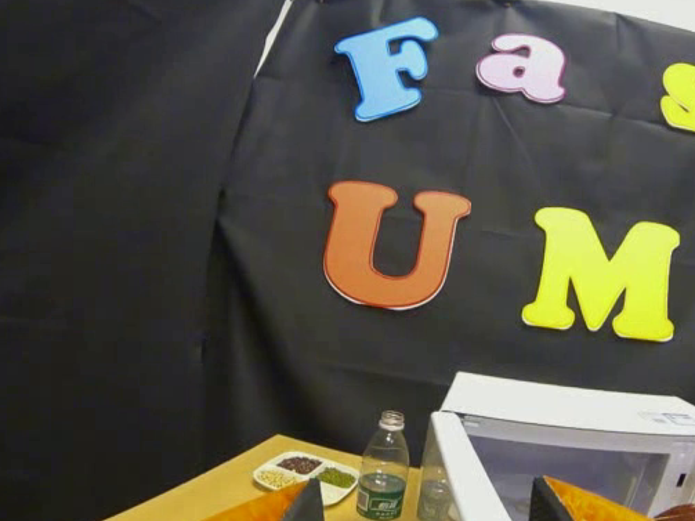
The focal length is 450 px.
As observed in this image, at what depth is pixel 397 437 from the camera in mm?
463

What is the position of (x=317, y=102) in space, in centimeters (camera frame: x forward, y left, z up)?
(101.6, 8.9, 43.2)

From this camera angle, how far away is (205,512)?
0.484m

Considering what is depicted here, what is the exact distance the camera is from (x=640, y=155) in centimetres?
82.0

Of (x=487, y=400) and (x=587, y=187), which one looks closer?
(x=487, y=400)

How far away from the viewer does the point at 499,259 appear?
0.862m

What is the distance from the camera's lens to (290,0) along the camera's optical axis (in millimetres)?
1085

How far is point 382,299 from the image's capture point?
0.884 meters

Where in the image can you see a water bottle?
(383, 480)

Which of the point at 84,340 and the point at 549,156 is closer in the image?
the point at 84,340

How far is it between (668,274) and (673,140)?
380mm

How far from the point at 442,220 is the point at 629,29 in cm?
82.5

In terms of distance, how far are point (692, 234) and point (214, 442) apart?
1194 mm

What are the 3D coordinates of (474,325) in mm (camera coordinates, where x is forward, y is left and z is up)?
(840, -250, -146)

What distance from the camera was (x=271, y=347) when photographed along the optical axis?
0.909m

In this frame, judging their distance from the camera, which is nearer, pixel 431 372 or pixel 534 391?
pixel 534 391

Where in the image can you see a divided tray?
(306, 470)

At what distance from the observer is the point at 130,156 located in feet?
2.511

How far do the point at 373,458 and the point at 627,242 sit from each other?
0.724m
